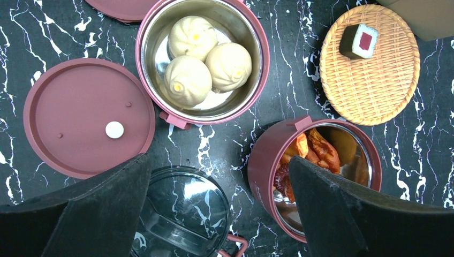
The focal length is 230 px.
Operator: Which side of the maroon lid near [127, 10] do I put my fingers on to slide it closer to the gripper, right or left, in the camera view?
Robot: left
Operator: Would the orange woven plate near [369, 85] appear on the right or left if this photo were shown mirrored?
Robot: left
